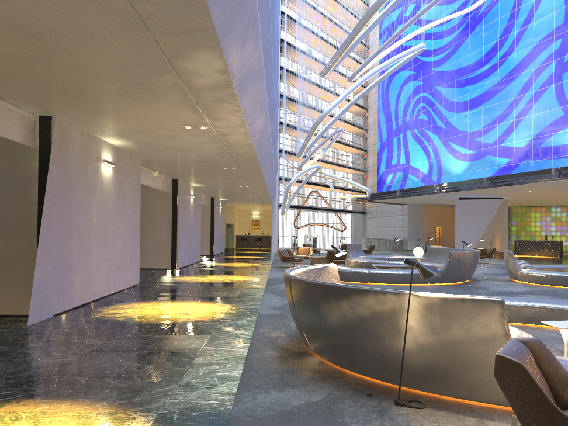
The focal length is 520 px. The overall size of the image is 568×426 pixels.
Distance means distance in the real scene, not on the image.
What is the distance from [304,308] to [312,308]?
19 cm

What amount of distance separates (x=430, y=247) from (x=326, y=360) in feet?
46.7

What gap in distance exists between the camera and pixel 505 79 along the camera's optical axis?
3069cm

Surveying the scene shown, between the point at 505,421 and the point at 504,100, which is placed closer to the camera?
the point at 505,421

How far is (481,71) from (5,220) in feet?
101

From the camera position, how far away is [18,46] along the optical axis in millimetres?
5625

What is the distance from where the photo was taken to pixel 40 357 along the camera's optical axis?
6030 mm

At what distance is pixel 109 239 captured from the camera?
11.8 meters

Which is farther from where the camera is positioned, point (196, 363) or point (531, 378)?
point (196, 363)

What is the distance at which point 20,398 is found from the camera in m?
4.58

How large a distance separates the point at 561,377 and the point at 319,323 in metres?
2.47

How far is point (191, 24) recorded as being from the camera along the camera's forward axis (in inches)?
195

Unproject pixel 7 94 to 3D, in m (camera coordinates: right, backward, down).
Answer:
(-4.03, -7.66, -1.72)

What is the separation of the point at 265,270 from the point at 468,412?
15.4 meters

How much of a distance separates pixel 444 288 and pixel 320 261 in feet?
28.6

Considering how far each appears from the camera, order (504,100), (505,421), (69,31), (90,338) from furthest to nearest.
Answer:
1. (504,100)
2. (90,338)
3. (69,31)
4. (505,421)

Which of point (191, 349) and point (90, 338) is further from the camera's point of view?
point (90, 338)

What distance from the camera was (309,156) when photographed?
3432 centimetres

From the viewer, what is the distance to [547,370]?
3623mm

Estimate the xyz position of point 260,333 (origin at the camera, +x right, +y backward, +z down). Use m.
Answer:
(-0.34, -7.53, 1.77)

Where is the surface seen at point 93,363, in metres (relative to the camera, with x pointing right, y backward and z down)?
(-2.14, -5.80, 1.70)

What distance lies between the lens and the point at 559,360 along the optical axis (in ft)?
14.5

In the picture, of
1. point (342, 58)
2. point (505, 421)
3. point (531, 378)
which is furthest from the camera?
point (342, 58)
